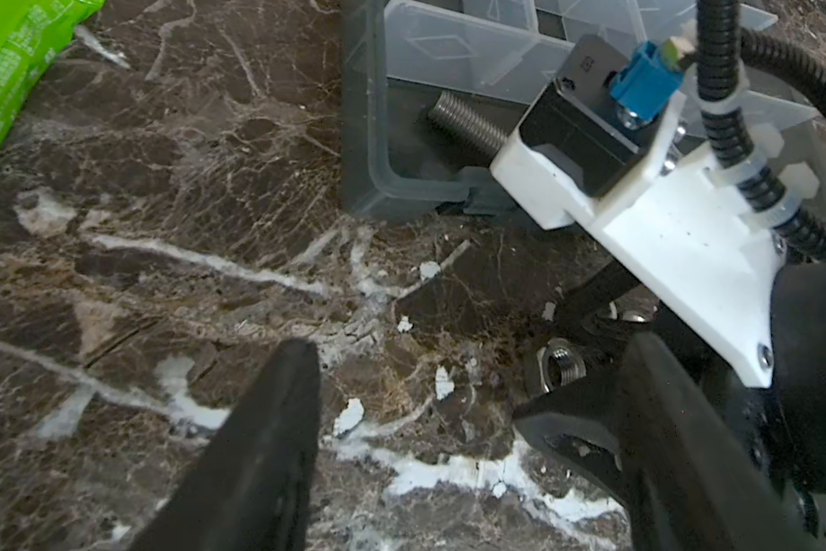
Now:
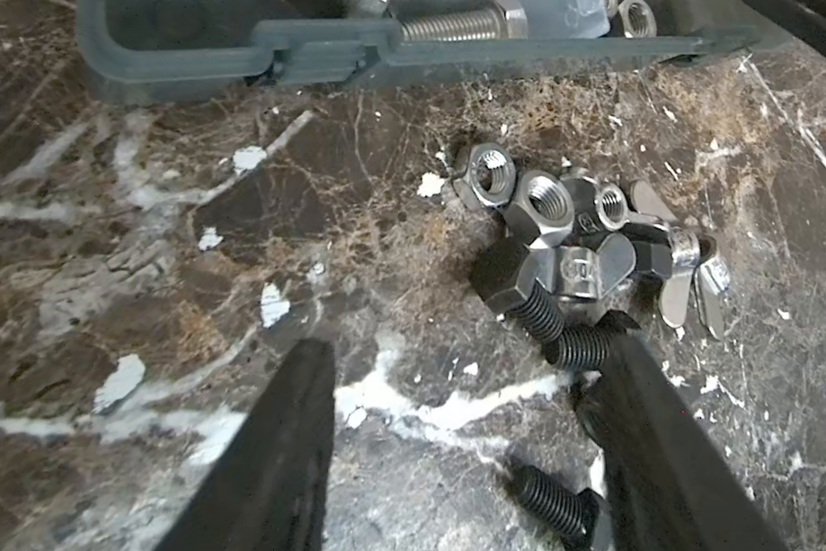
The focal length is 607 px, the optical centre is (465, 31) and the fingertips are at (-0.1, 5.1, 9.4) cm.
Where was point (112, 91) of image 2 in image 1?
[363, 207]
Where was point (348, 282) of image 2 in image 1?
[493, 377]
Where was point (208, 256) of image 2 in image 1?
[403, 337]
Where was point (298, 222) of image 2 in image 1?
[460, 323]
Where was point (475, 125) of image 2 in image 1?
[584, 269]
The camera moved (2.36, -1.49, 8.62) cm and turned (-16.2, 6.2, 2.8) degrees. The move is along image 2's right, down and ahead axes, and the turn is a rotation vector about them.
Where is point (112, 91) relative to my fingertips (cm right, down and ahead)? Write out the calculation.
In image 1: (363, 207)
Lens distortion: small
Corrected for the turn = (363, 207) rotated by (16.2, -6.2, -2.8) degrees = (304, 39)
Disparity in x = 304 − 112 = 192 px
Pixels from centre = 304 − 465 = -161 px
Depth = (focal length × move right − pixels from centre × move ahead) ÷ disparity = (607 × 2.36 − (-161) × 8.62) ÷ 192 = (1432.52 − (-1387.82)) ÷ 192 = 2820.34 ÷ 192 = 14.7 cm
Right of the camera = (x − centre x) × depth ÷ focal length = (112 − 465) × 14.7 ÷ 607 = -8.5 cm
Down from the camera = (y − centre y) × depth ÷ focal length = (91 − 31) × 14.7 ÷ 607 = 1.5 cm
Offset = (right, down, depth) − fingertips = (-8.5, 1.5, 14.7) − (-0.1, 5.1, 9.4) = (-8.4, -3.6, 5.3) cm
Between the fingers? no
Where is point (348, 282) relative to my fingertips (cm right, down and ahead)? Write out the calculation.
In image 1: (493, 377)
Lens distortion: small, but non-square pixels can throw off triangulation
Estimated depth ≈ 18.7 cm
Right of the camera ≈ -3.6 cm
Down from the camera ≈ 7.2 cm
Offset = (right, down, depth) − fingertips = (-3.6, 7.2, 18.7) − (-0.1, 5.1, 9.4) = (-3.5, 2.1, 9.3) cm
Between the fingers? no
